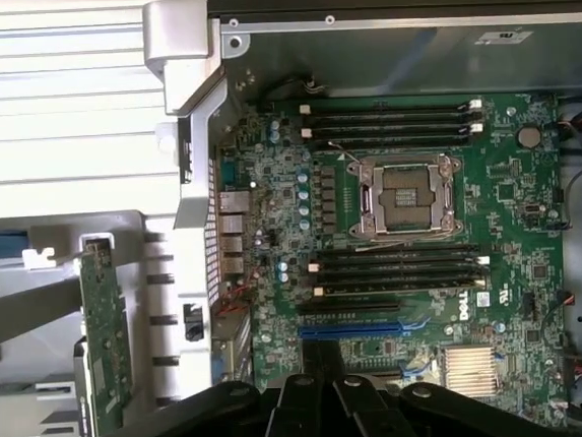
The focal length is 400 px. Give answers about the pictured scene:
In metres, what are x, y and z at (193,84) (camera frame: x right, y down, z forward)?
(-0.051, -0.070, 0.211)

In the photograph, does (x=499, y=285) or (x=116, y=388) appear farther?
(x=499, y=285)

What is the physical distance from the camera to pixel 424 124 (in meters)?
0.356

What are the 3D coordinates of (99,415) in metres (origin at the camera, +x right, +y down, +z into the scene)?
(-0.149, 0.152, 0.305)

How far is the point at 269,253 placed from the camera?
35.6cm

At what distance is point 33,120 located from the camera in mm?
379

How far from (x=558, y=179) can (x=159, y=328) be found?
392 millimetres

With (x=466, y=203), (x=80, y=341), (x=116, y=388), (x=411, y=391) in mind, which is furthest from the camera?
(x=466, y=203)

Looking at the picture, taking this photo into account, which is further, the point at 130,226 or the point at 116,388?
the point at 130,226

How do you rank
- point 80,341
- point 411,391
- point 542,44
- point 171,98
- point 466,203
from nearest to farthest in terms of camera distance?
point 411,391, point 171,98, point 542,44, point 80,341, point 466,203

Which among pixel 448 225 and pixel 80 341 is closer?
pixel 80 341

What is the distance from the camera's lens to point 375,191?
353mm

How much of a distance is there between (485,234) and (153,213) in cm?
30.5

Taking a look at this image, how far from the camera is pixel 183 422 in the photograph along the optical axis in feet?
0.299

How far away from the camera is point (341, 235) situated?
0.357 meters

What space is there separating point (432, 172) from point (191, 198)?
22.4 centimetres

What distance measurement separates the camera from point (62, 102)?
0.379 m

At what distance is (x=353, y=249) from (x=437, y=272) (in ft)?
0.254

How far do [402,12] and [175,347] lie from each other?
0.330 meters

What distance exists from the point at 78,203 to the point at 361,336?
29.0 centimetres

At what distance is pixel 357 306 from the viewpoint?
354 mm

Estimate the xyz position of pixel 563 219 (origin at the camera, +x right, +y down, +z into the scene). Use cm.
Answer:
(24.5, 0.1, 35.8)

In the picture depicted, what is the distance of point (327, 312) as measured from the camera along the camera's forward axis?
348mm
